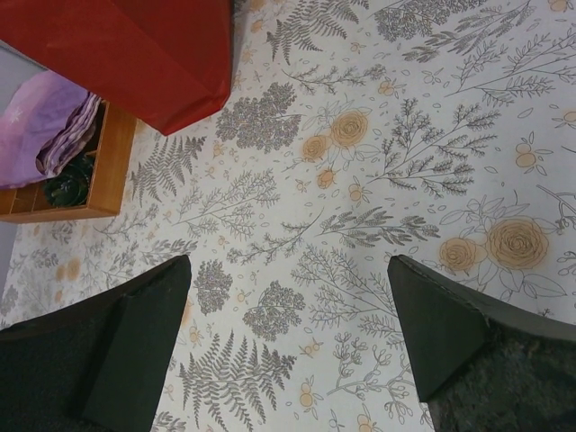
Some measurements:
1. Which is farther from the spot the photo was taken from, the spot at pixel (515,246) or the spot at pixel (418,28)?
spot at pixel (418,28)
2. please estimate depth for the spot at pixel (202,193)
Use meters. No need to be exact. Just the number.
0.45
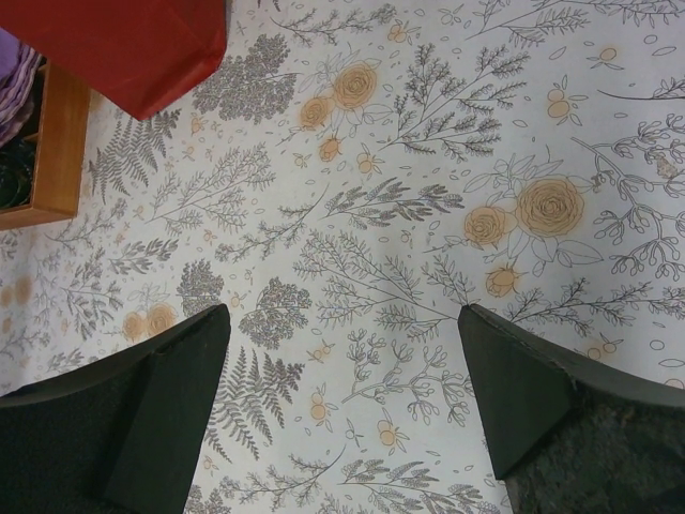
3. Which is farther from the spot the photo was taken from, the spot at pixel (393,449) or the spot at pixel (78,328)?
spot at pixel (78,328)
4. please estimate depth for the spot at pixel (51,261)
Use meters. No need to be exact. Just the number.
0.51
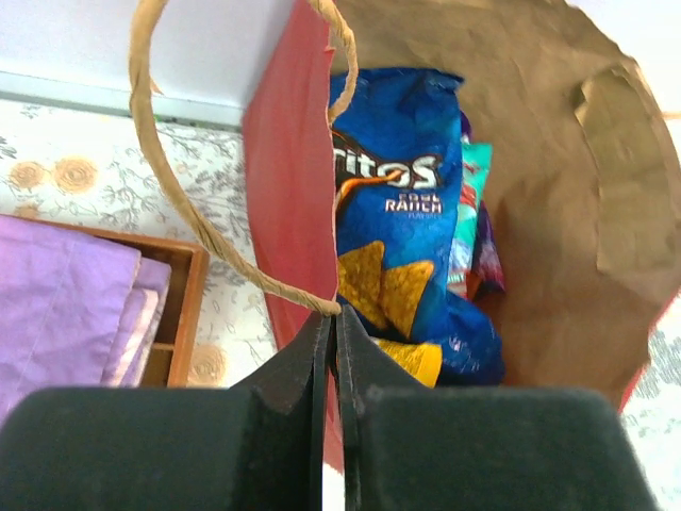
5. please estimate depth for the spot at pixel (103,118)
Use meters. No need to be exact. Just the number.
0.40
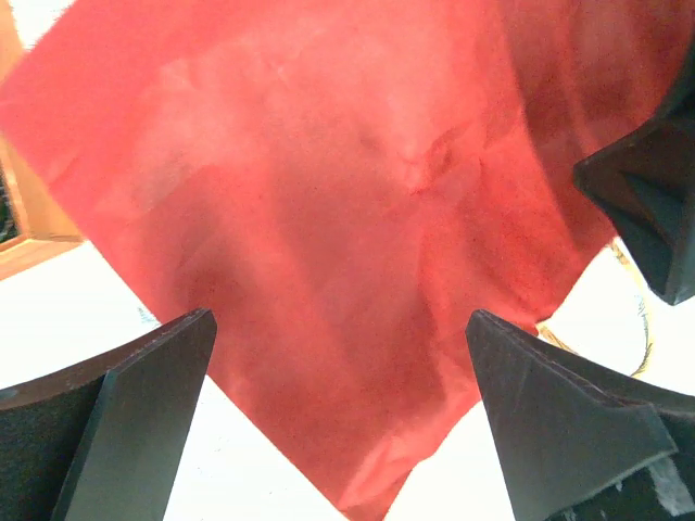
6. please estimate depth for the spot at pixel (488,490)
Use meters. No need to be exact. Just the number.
0.27
